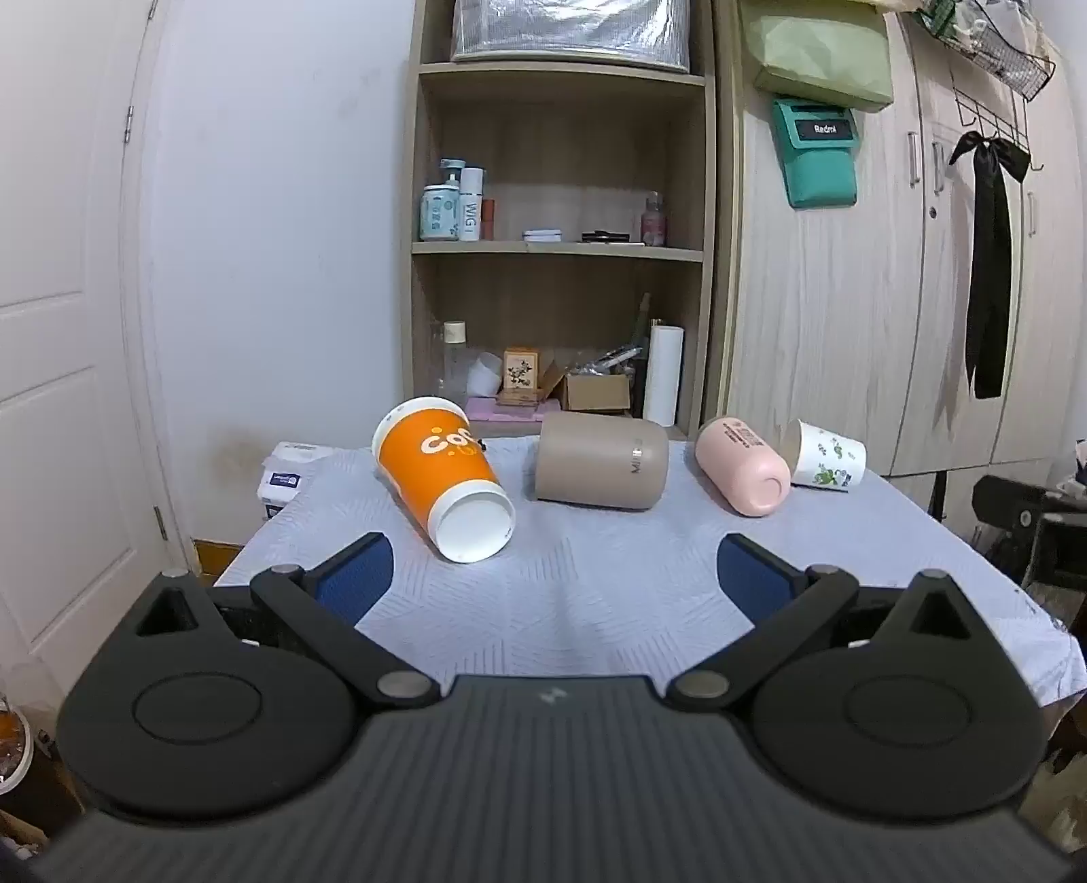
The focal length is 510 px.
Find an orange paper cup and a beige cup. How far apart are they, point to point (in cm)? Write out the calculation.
Orange paper cup: pixel (442, 476), depth: about 33.8 cm
Beige cup: pixel (602, 462), depth: about 39.3 cm
Offset in the image plane: about 11.4 cm
Depth offset = 39.3 - 33.8 = 5.5 cm
Straight-line distance = sqrt(offset in the image plane^2 + depth offset^2) = sqrt(11.4^2 + 5.5^2) = 12.7 cm
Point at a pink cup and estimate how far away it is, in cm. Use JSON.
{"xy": [744, 466], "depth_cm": 40.1}
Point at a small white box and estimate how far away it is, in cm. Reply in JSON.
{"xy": [286, 476], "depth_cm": 92.1}
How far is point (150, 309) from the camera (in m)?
1.045
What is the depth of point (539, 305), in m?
1.042
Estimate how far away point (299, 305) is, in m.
1.096
